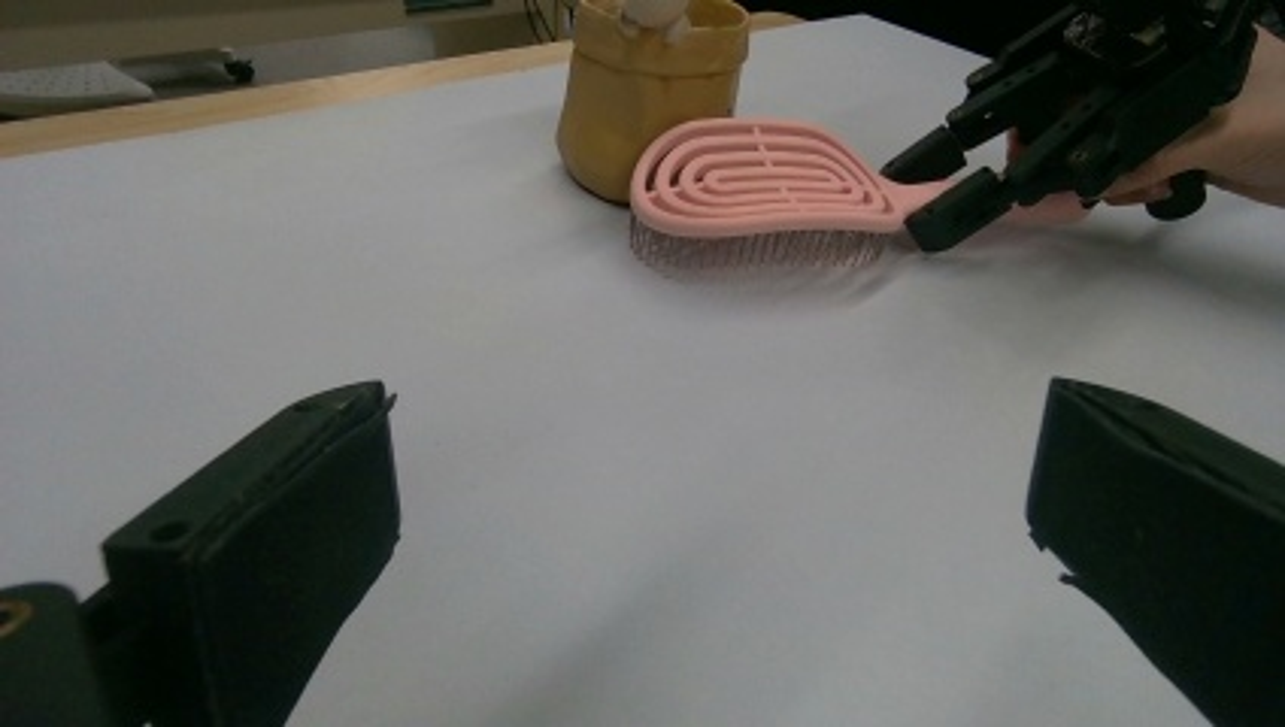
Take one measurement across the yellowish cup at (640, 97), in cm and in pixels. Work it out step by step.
Actual span ≈ 7.5 cm
Edge pixels: (567, 86), (732, 111)
Span in the image = √((732 - 567)² + (111 - 86)²) = 167 px
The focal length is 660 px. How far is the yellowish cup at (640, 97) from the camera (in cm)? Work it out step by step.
Distance from the camera = focal length × actual span / span in the image = 660 × 7.5 / 167 = 29.6 cm
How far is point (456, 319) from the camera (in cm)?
23.5
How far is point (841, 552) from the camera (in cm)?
17.9
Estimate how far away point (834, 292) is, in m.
0.275
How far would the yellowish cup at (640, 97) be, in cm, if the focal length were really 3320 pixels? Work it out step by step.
Distance from the camera = focal length × actual span / span in the image = 3320 × 7.5 / 167 = 149.1 cm
